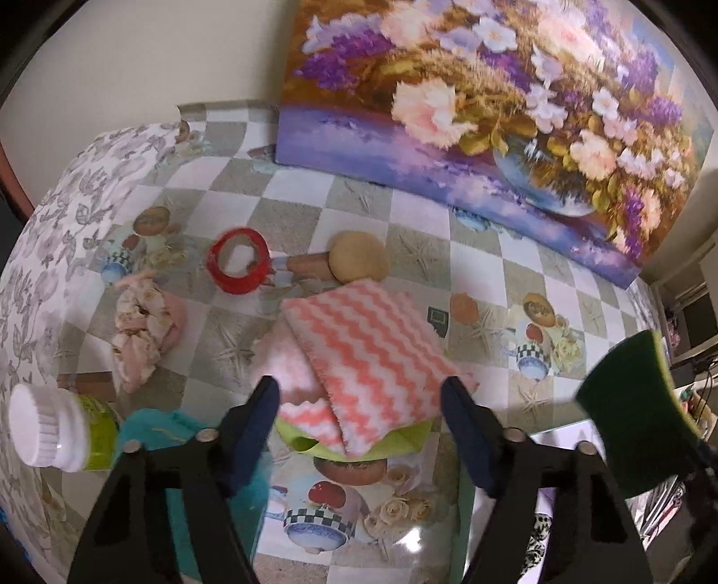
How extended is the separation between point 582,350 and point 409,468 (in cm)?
25.2

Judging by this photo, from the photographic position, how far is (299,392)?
15.7cm

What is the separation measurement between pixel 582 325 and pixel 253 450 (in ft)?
1.21

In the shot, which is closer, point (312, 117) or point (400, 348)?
point (400, 348)

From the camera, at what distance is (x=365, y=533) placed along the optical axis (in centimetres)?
15.4

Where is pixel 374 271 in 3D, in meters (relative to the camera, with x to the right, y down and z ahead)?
(0.013, -0.031, 0.230)

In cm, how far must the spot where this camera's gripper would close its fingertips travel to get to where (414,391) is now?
4.6

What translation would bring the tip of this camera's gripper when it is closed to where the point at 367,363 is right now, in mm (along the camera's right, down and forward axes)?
(6, -4, 25)

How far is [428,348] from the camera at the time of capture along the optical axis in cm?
18.2

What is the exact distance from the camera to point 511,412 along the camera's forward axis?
0.681ft

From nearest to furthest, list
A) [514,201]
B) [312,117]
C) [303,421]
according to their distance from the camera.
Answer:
[303,421] → [312,117] → [514,201]

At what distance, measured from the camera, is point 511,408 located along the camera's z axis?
20.9 cm

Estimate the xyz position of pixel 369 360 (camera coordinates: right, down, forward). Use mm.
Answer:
(7, 30, 157)

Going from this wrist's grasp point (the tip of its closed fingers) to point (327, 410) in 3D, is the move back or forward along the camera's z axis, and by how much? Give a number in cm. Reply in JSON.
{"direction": "forward", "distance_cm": 2.2}

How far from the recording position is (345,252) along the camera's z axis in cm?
22.7

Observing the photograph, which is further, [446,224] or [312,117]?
[446,224]

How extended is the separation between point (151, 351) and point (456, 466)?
0.25 metres

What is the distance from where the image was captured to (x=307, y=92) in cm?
20.9

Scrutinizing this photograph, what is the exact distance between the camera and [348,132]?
0.24 metres

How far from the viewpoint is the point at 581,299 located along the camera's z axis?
10.97 inches

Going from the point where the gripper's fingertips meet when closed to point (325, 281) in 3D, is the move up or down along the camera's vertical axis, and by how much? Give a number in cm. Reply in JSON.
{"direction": "up", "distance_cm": 5.7}

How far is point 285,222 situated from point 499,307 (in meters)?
0.22

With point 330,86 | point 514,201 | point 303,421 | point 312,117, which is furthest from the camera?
point 514,201

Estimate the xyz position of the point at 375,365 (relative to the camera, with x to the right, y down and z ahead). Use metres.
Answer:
(0.010, 0.033, 0.156)

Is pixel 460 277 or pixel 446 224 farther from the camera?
pixel 446 224

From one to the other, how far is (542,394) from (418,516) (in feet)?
0.54
